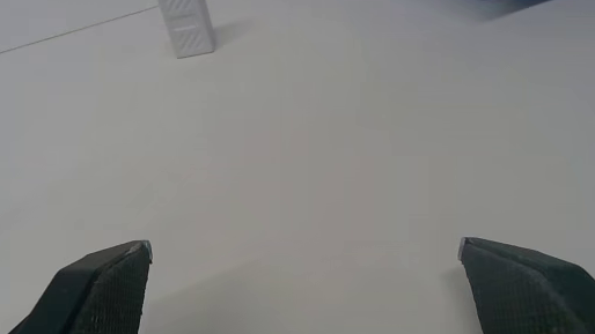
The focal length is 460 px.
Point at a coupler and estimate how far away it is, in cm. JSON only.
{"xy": [185, 14], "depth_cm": 21.3}
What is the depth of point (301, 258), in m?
0.12
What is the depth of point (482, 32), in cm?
19.3
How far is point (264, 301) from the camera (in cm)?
11.5
